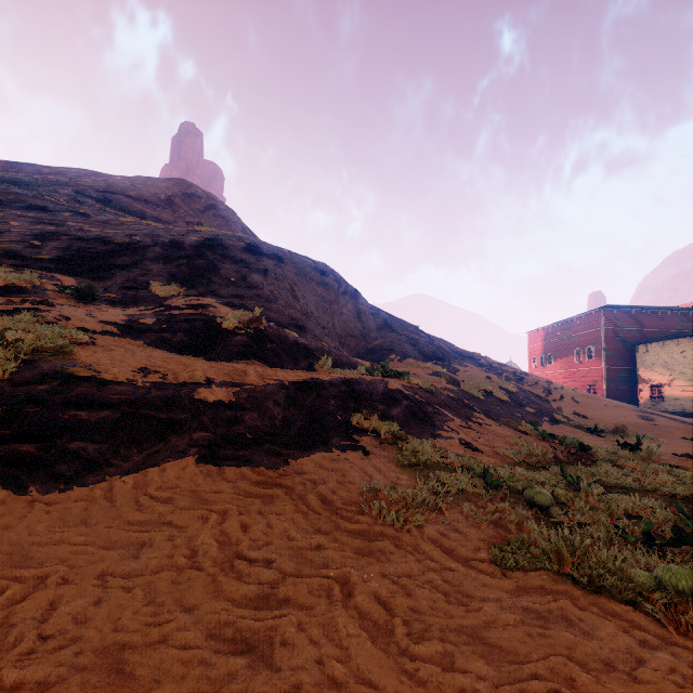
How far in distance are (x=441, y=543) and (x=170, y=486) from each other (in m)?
2.86

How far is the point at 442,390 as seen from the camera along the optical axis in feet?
38.8

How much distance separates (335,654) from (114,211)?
86.0ft

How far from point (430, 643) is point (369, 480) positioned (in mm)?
2870

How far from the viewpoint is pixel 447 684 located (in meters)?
1.74

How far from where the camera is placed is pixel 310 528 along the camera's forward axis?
10.9ft

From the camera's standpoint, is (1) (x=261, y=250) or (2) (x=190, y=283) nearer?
(2) (x=190, y=283)

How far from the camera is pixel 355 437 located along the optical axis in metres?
6.25

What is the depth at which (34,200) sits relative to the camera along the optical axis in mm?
17312

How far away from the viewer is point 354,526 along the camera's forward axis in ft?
11.4

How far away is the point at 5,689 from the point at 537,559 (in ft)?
11.8

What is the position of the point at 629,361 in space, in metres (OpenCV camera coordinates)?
(28.45, 1.47, 34.81)

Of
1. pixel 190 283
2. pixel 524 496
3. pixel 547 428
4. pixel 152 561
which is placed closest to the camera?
pixel 152 561

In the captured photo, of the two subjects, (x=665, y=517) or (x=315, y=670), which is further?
(x=665, y=517)

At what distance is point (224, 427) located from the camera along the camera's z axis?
195 inches

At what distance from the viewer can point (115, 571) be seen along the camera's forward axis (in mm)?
2373

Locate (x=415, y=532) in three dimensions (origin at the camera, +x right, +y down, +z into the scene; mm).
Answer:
(701, 1893, 3531)

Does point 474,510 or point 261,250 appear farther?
point 261,250

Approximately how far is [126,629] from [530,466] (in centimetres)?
739

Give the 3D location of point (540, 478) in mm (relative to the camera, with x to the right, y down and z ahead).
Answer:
(3241, 2194, 5777)

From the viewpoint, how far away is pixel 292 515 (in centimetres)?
349

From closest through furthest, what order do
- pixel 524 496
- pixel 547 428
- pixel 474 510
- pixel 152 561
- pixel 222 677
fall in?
pixel 222 677, pixel 152 561, pixel 474 510, pixel 524 496, pixel 547 428

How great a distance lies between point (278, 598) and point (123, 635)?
0.88 metres
